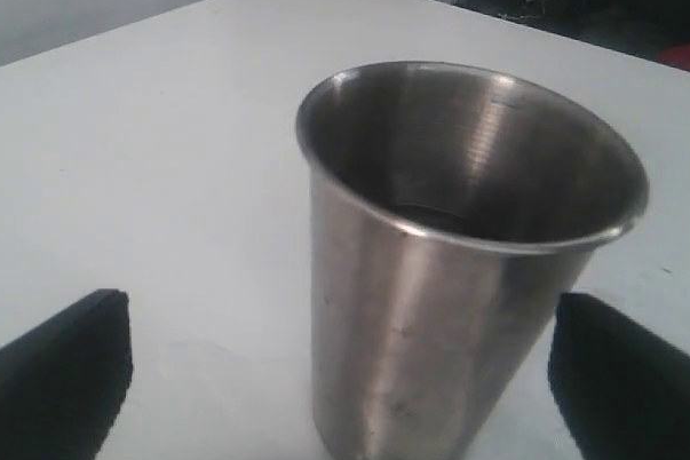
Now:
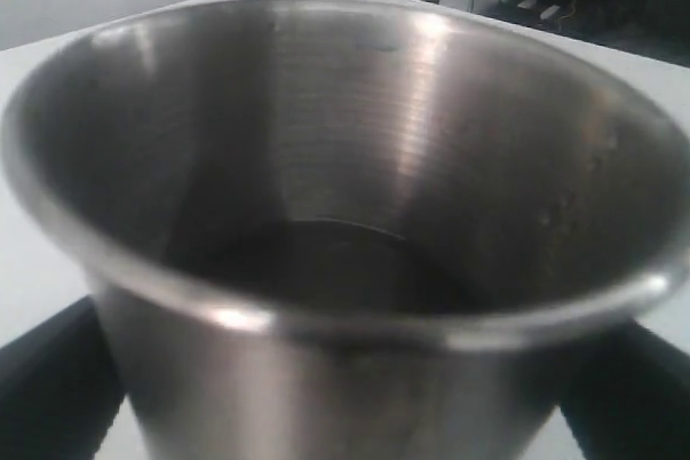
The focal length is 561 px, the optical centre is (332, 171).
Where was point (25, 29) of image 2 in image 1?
[81, 21]
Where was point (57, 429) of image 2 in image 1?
on the gripper
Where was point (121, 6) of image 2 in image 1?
[157, 0]
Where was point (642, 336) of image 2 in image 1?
on the gripper
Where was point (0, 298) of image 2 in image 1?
[129, 229]
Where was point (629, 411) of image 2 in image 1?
on the gripper
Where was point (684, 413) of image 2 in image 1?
on the gripper
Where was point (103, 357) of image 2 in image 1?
on the gripper
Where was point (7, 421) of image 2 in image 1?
on the gripper
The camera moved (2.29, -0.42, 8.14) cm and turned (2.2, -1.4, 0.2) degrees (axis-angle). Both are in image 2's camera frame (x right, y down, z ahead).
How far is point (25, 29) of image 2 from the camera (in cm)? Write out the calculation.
Same point in image 1: (81, 21)
Lens distortion: small
Without the rotation = (81, 21) rotated by (-2.2, 1.4, -0.2) degrees = (99, 46)
Parallax in x = 99 - 25 = 74 px
Pixels from centre = 99 - 332 = -233 px
Depth = (focal length · move right - pixels from centre · move ahead) / parallax = (561 · 2.29 - (-233) · 8.14) / 74 = (1284.69 - (-1896.62)) / 74 = 3181.31 / 74 = 43.0 cm
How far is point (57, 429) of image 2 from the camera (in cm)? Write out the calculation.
Same point in image 1: it moves with the camera, so can't triangulate
Depth ≈ 9.2 cm
